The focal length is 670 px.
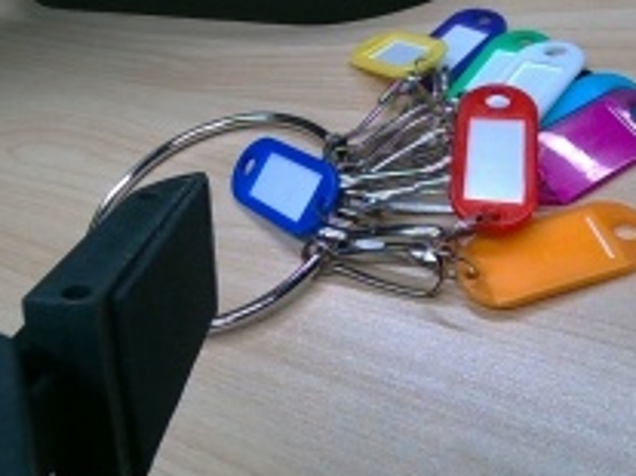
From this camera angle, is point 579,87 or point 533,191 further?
point 579,87

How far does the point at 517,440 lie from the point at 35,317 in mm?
97

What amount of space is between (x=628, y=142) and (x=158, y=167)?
14.7 centimetres

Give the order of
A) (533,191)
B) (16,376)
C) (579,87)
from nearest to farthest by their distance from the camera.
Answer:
(16,376), (533,191), (579,87)

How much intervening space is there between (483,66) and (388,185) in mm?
58

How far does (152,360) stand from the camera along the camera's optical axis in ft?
0.263

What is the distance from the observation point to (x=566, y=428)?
0.130 meters

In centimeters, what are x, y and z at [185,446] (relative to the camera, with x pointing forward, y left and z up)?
(15.4, 2.9, -4.6)

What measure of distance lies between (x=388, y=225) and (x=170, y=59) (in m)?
0.152

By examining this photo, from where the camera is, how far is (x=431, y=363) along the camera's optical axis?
0.149m

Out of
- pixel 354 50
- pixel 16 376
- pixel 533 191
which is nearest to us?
pixel 16 376

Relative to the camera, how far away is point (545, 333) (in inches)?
5.70

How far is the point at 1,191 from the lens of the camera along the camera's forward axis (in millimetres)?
244

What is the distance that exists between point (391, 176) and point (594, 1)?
112mm

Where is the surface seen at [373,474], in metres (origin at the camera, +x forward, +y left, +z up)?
(0.136, -0.011, -0.047)

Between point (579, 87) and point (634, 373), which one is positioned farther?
point (579, 87)

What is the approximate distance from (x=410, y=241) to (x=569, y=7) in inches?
4.91

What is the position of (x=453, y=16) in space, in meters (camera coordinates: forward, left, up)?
(0.231, -0.048, 0.079)

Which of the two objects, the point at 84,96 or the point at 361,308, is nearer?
the point at 361,308

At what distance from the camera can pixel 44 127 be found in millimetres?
266

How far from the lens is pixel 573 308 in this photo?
146 millimetres

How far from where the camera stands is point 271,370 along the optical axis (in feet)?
0.526

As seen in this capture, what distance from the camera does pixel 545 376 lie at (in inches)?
5.44
